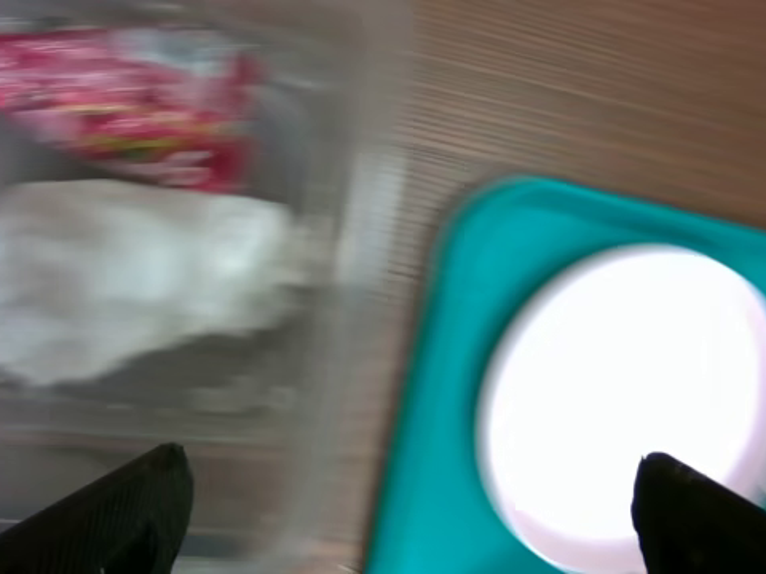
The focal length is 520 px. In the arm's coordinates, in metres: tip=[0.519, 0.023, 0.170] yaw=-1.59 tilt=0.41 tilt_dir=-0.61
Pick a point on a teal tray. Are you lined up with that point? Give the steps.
Teal tray: at (535, 222)
Spot straight below the gripper: (332, 317)
Gap right in the picture ≈ 0.106 m
Gap up in the picture ≈ 0.048 m
Picture right, in the arm's axes = (cos(yaw), sin(yaw)) = (cos(-1.59), sin(-1.59)) = (-0.019, -1.000)
Picture up, in the arm's axes = (-sin(yaw), cos(yaw)) = (1.000, -0.019)
Move = gap right × picture right + gap up × picture up = 0.106 × (-0.019, -1.000) + 0.048 × (1.000, -0.019) = (0.046, -0.107) m
Target = tip + move = (0.519, 0.023) + (0.046, -0.107) = (0.565, -0.084) m
Distance to move = √(0.046² + (-0.107)²) = 0.116 m
Lined up (within 0.02 m)? 0.116 ≥ 0.02, so no
